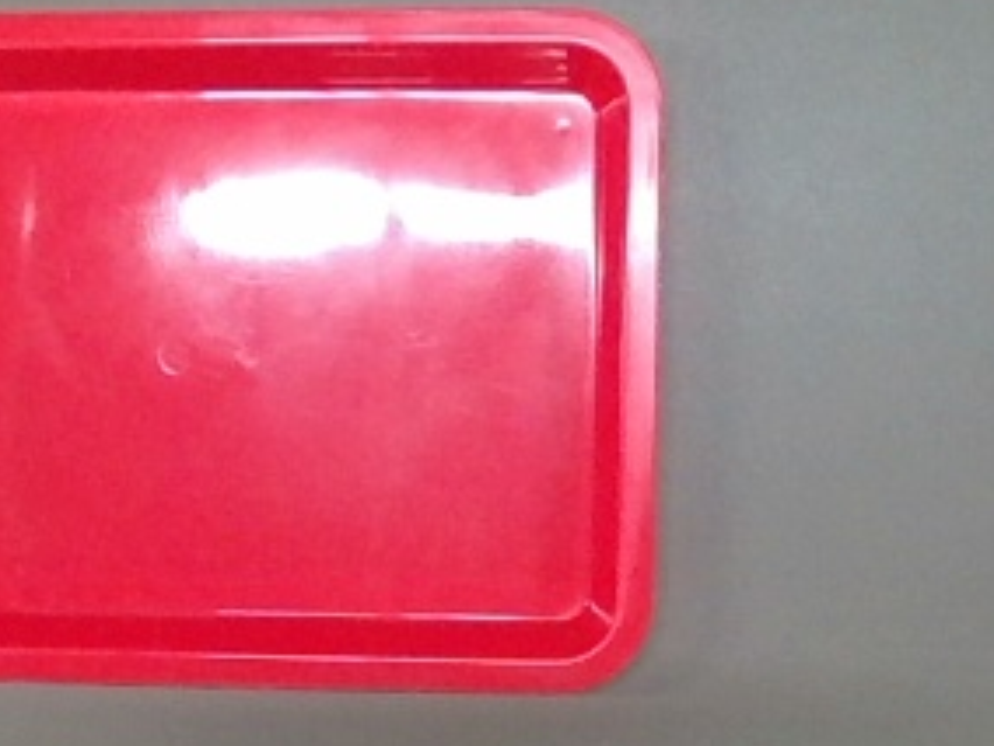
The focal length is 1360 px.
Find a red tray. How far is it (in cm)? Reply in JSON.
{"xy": [243, 26], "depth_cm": 52.0}
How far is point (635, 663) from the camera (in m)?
0.563
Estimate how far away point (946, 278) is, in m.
0.542
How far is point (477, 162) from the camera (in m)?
0.546
